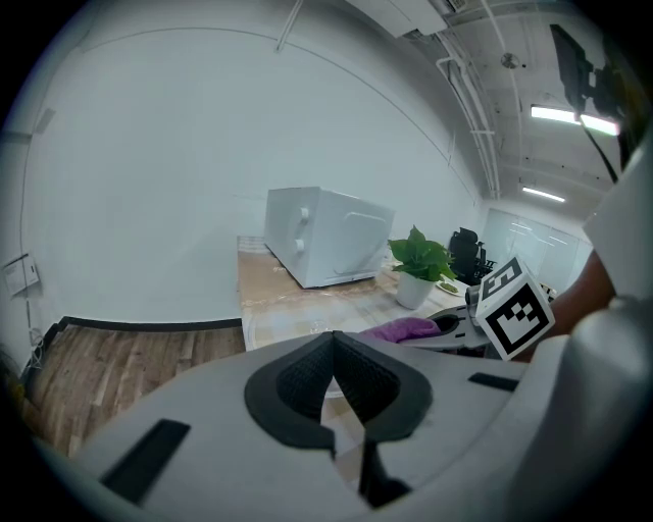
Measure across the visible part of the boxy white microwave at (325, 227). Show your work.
Physical span ≈ 23.8 cm
Endpoints: (308, 288), (335, 192)
Span in pixels = √((335 - 308)² + (288 - 192)²) = 100 px
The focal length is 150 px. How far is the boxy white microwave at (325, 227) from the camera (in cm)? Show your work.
Depth = focal length · physical span / span in pixels = 150 · 23.8 / 100 = 35.7 cm
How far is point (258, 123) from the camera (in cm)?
69.1
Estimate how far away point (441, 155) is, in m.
1.692
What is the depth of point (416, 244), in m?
0.367
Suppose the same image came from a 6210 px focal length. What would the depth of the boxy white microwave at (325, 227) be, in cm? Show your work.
Depth = focal length · physical span / span in pixels = 6210 · 23.8 / 100 = 1478.0 cm
